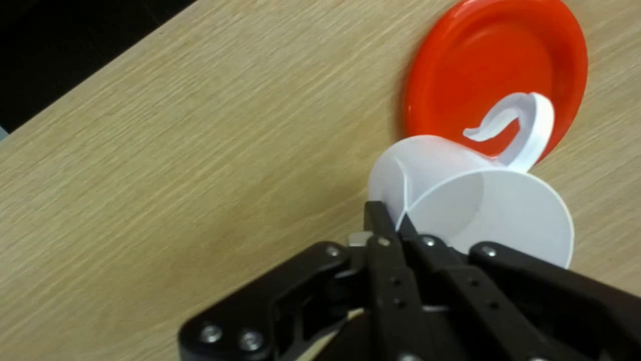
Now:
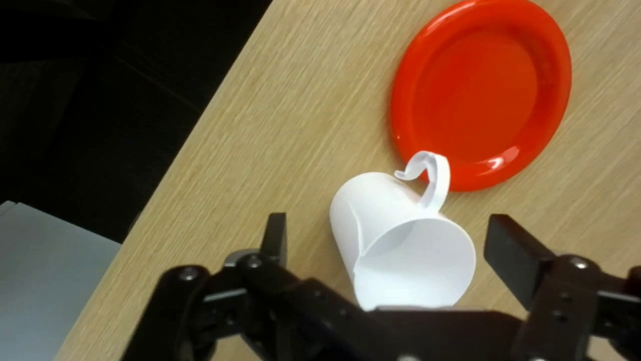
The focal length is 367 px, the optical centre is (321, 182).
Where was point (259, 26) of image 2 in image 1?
out of view
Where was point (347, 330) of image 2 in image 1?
on the gripper
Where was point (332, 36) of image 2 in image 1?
out of view
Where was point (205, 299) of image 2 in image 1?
on the gripper
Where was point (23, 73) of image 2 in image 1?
out of view
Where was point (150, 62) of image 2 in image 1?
out of view
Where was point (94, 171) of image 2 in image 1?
[46, 76]
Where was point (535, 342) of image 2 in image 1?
on the gripper
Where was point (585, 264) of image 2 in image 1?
on the gripper
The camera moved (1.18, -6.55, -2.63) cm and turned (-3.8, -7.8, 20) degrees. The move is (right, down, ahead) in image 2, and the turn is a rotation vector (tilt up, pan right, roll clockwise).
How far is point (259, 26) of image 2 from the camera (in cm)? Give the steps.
Match in image 1: out of view, so can't triangulate
Estimated depth ~ 23.5 cm
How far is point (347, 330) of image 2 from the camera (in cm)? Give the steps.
Match in image 1: it moves with the camera, so can't triangulate
Estimated depth ~ 8.0 cm
